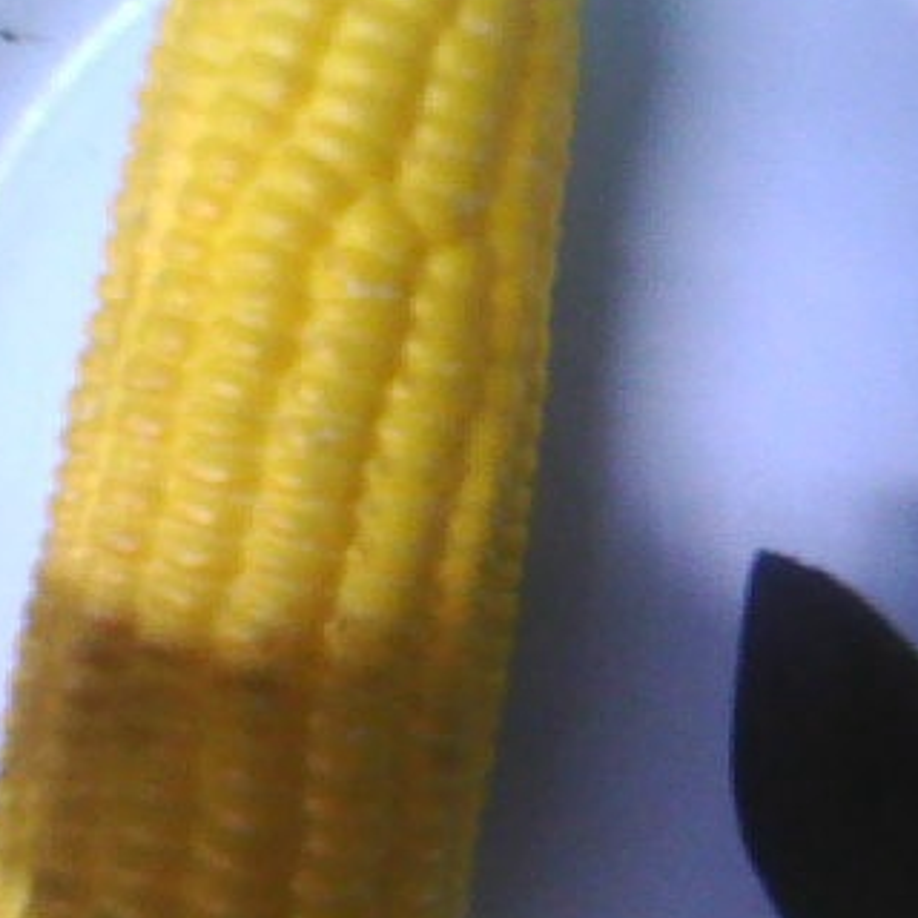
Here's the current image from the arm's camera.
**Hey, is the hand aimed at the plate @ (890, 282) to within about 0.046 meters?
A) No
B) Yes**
A

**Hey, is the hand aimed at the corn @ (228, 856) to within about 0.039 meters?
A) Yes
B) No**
A

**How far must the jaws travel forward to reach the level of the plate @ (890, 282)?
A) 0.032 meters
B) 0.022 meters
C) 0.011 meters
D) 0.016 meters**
A

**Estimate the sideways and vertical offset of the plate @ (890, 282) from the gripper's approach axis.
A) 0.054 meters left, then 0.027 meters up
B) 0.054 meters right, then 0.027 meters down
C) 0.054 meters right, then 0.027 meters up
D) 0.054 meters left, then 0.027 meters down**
C

